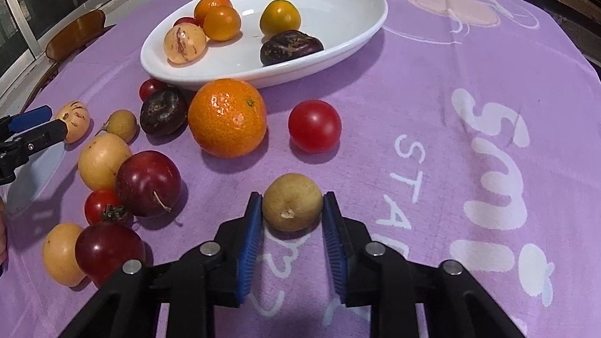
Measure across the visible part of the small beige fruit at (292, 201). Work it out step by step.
True size ≈ 2.8 cm
Edges: (292, 173), (292, 231)
Size in the image = 231 − 173 = 58 px
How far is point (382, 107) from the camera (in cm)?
17.6
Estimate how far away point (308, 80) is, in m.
0.20
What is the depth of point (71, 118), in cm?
18.8
